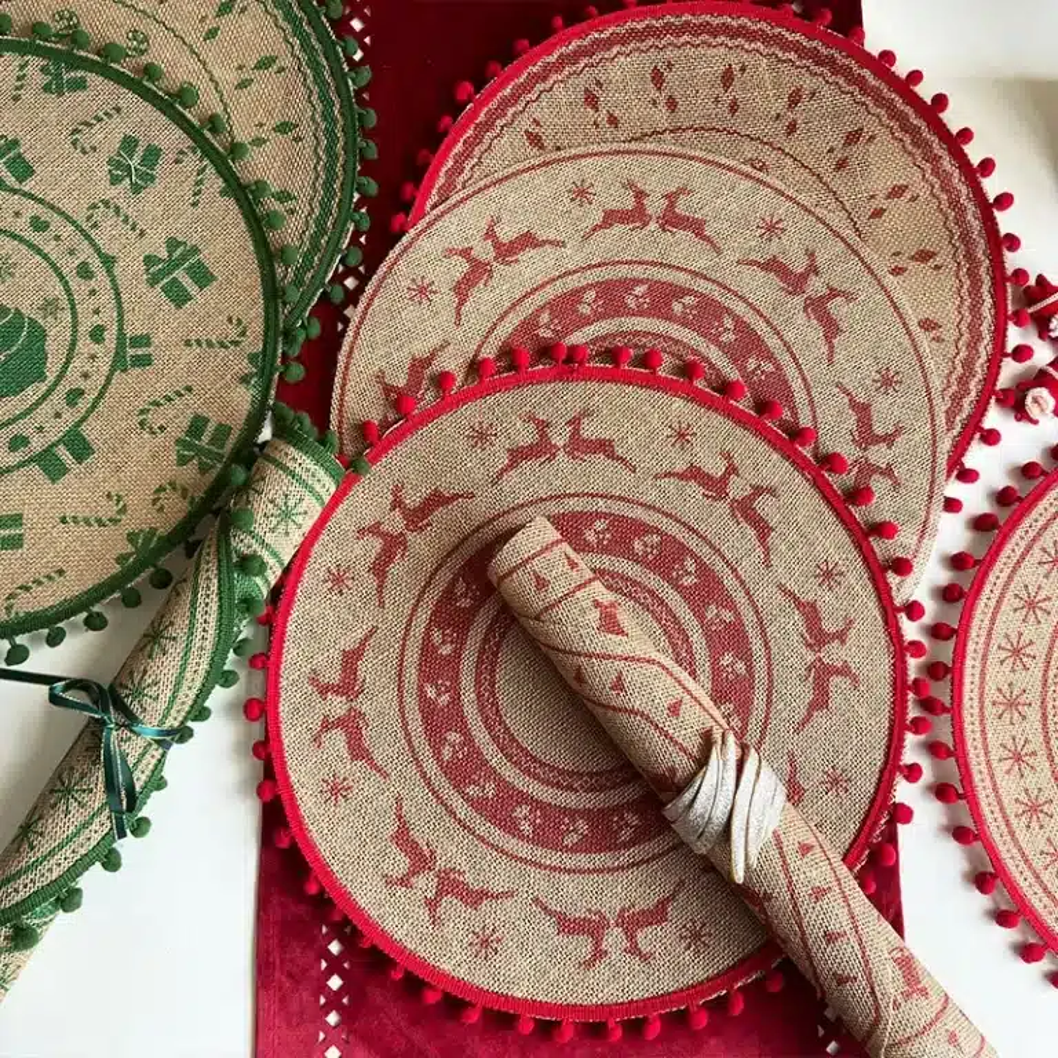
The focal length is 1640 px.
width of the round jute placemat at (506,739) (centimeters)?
I'd estimate 37.5 centimeters.

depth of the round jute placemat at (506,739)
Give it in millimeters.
It's 948 millimeters away.

